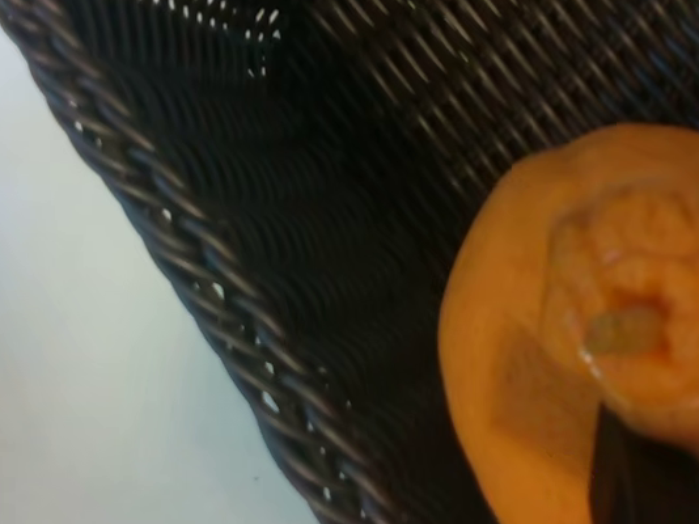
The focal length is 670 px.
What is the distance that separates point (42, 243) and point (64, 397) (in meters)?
0.062

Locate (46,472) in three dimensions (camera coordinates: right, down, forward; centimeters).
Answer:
(-11.8, 8.2, 27.2)

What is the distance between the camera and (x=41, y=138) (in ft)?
0.926

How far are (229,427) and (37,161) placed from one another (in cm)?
13.5

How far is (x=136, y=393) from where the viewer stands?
26.0 cm

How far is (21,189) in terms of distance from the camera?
0.916 feet

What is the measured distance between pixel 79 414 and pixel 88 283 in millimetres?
51

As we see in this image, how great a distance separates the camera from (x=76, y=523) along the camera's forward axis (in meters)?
0.268

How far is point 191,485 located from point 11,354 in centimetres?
9.3

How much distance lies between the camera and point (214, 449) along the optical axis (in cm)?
25.1

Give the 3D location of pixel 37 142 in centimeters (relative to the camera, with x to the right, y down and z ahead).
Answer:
(-12.9, -5.0, 28.2)

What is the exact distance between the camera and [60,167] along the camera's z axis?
0.277 metres

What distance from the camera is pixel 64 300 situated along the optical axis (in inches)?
10.65

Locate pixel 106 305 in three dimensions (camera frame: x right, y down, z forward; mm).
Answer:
(-94, 17, 265)

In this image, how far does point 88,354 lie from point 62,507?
0.197ft

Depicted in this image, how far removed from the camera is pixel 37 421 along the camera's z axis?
0.274 meters

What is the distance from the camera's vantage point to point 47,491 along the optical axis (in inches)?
10.72

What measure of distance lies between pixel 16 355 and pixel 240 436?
10.1cm
